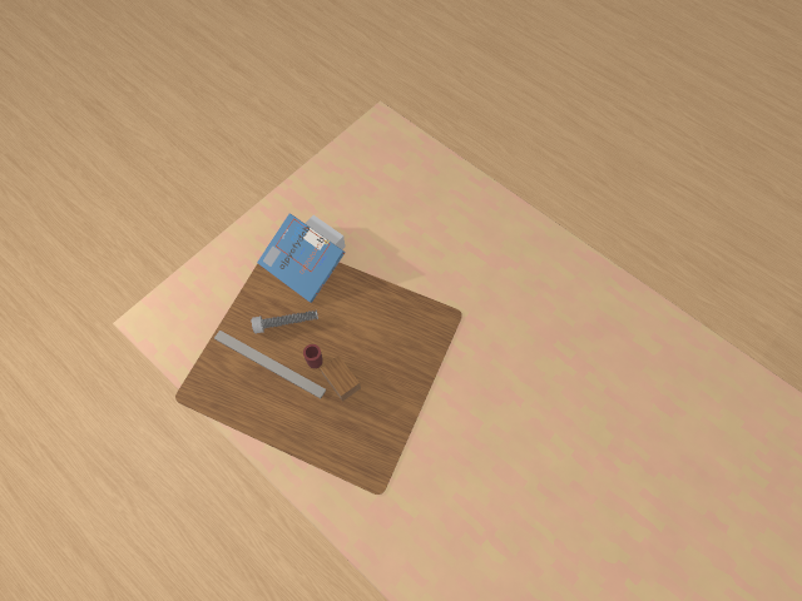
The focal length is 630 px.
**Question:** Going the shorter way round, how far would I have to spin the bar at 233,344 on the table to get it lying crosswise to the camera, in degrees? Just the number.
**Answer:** 29

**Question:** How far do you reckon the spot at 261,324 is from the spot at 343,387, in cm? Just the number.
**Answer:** 20.5

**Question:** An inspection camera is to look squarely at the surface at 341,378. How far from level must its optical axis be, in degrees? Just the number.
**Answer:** 90

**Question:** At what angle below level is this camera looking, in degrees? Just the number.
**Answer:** 64

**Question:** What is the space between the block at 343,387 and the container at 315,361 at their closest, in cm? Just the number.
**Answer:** 1.3

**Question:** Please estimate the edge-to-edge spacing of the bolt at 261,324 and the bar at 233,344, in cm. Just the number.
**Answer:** 2.7

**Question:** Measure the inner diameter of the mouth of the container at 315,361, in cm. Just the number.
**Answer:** 2.3

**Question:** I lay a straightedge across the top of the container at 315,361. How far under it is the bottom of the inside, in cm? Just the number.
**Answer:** 4.6

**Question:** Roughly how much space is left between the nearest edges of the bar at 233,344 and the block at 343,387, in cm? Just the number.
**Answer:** 1.2

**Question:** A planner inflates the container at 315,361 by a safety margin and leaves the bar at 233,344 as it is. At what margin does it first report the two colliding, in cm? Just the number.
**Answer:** 2.3

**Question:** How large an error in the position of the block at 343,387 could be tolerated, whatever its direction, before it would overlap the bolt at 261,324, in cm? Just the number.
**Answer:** 9.3

